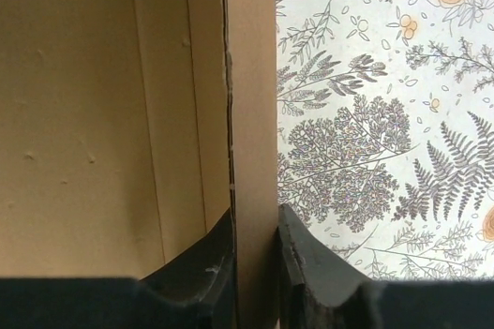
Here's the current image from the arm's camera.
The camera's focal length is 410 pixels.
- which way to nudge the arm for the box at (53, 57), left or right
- left
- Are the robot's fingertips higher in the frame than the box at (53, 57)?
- no
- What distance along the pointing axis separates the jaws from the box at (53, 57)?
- approximately 9.1 centimeters
